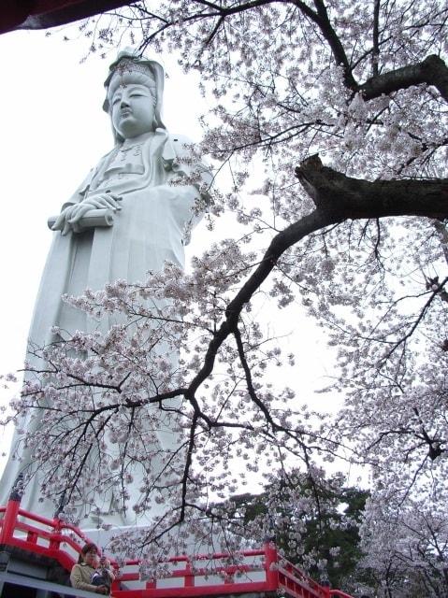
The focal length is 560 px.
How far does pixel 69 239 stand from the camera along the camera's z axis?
32.5 feet

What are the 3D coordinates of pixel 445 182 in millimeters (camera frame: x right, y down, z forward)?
(1208, -634, 3078)

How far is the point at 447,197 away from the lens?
3.02 metres

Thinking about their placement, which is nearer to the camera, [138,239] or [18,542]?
[18,542]

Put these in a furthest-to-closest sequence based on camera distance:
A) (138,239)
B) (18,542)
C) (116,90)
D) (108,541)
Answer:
1. (116,90)
2. (138,239)
3. (108,541)
4. (18,542)

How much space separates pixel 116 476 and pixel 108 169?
6899mm

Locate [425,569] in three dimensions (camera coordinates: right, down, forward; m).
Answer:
(4.35, 5.85, 12.21)

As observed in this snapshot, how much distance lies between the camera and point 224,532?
5203mm

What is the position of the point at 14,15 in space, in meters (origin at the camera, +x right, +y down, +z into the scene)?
(-0.55, -0.74, 1.48)

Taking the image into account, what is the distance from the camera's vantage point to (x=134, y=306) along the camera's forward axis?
263 inches

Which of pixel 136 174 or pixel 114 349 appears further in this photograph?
pixel 136 174

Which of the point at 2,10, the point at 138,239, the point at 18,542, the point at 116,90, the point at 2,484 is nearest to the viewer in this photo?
the point at 2,10

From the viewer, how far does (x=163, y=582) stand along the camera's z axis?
219 inches

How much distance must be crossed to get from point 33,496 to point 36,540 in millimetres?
2120

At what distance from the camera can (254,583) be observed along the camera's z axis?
17.5ft

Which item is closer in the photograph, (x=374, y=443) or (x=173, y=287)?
(x=173, y=287)

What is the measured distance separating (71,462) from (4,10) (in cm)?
421

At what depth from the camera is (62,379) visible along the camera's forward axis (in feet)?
17.3

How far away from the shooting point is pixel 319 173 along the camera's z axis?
343 centimetres

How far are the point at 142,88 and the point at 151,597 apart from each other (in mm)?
9499

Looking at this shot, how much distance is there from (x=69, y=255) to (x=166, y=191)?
2.08 m

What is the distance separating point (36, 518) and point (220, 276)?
2.86 metres

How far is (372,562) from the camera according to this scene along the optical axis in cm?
1352
